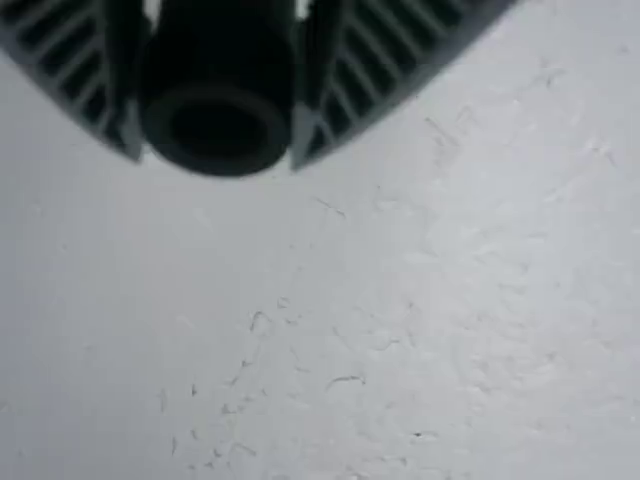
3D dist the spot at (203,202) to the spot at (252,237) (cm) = 3.9
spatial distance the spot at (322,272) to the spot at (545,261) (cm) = 13.0
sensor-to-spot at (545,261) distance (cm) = 25.8
